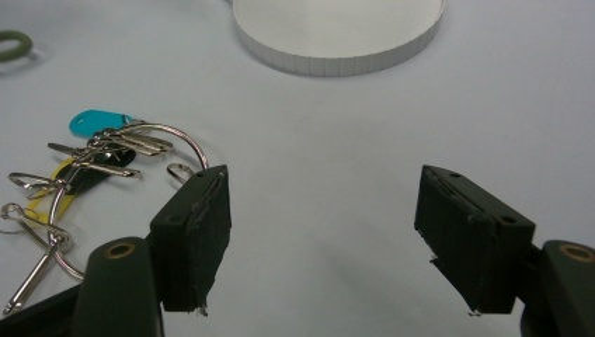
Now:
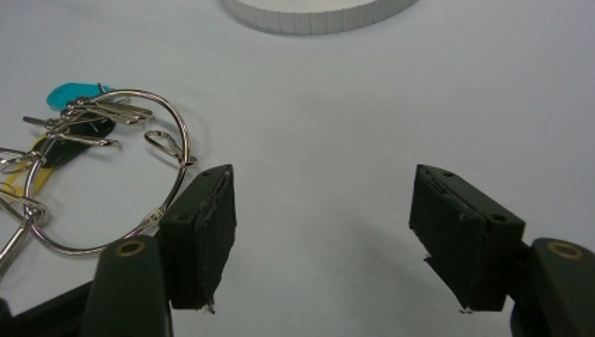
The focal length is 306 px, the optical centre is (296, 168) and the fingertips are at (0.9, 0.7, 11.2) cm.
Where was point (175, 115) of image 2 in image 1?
[195, 148]
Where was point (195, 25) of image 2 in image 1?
[214, 60]
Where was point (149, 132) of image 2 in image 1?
[171, 165]
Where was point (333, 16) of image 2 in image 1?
[346, 62]
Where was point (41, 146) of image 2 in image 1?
[66, 174]
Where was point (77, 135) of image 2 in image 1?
[101, 164]
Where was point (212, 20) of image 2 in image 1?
[230, 55]
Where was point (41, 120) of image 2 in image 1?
[66, 146]
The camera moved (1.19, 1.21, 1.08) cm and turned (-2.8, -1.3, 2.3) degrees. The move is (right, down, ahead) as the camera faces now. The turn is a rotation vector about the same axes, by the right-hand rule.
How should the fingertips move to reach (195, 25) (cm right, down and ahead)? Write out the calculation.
Match in image 1: (214, 60)
Lens distortion: small
With the camera's turn undone = (214, 60) rotated by (2.8, 1.3, -2.3) degrees = (215, 47)
Disparity in y = 47 − 25 = 22 px
Pixels from centre = 47 − 168 = -121 px
Depth = (focal length × move down − pixels from centre × move ahead) / disparity = (306 × 1.21 − (-121) × 1.08) / 22 = (370.26 − (-130.68)) / 22 = 500.94 / 22 = 22.8 cm
Right of the camera = (x − centre x) × depth / focal length = (195 − 296) × 22.8 / 306 = -7.5 cm
Down from the camera = (y − centre y) × depth / focal length = (25 − 168) × 22.8 / 306 = -10.7 cm
Offset = (right, down, depth) − fingertips = (-7.5, -10.7, 22.8) − (0.9, 0.7, 11.2) = (-8.4, -11.4, 11.6) cm
Between the fingers? no
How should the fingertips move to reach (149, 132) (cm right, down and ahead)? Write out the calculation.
Match in image 1: (171, 165)
Lens distortion: small
With the camera's turn undone = (171, 165) rotated by (2.8, 1.3, -2.3) degrees = (179, 155)
Disparity in x = 179 − 149 = 30 px
Pixels from centre = 179 − 296 = -117 px
Depth = (focal length × move right − pixels from centre × move ahead) / disparity = (306 × 1.19 − (-117) × 1.08) / 30 = (364.14 − (-126.36)) / 30 = 490.5 / 30 = 16.4 cm
Right of the camera = (x − centre x) × depth / focal length = (149 − 296) × 16.4 / 306 = -7.9 cm
Down from the camera = (y − centre y) × depth / focal length = (132 − 168) × 16.4 / 306 = -1.9 cm
Offset = (right, down, depth) − fingertips = (-7.9, -1.9, 16.4) − (0.9, 0.7, 11.2) = (-8.8, -2.6, 5.2) cm
Between the fingers? no
